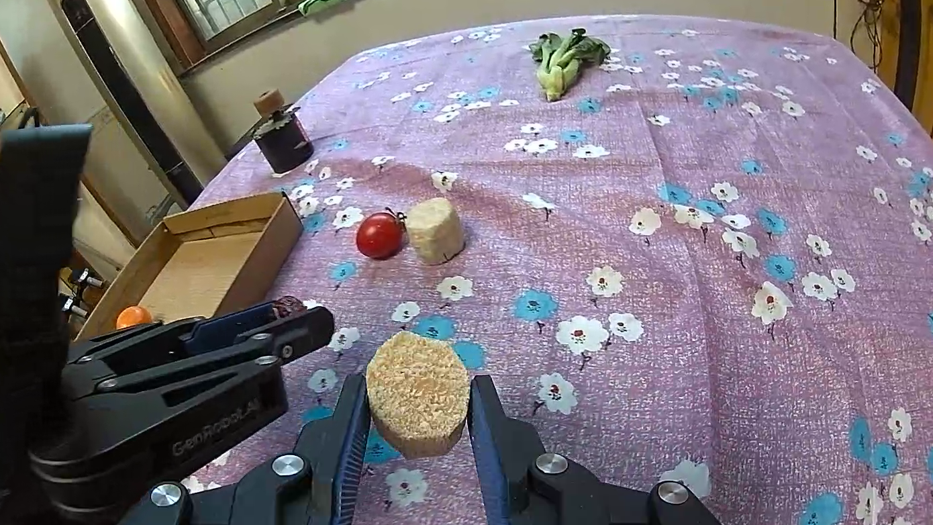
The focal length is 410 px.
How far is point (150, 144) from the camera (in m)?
1.602
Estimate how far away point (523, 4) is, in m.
1.046
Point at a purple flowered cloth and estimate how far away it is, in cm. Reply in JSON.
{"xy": [697, 276], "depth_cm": 18.7}
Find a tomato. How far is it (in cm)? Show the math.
Position in the image: (380, 234)
Edges: (379, 212), (379, 258)
Apparent size = 258 - 212 = 46 px
Physical size ~ 3.2 cm
Depth = focal length * physical size / apparent size = 410 * 3.2 / 46 = 28.5 cm
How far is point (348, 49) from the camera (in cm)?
139.5
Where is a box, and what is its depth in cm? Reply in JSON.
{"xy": [216, 258], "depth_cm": 37.2}
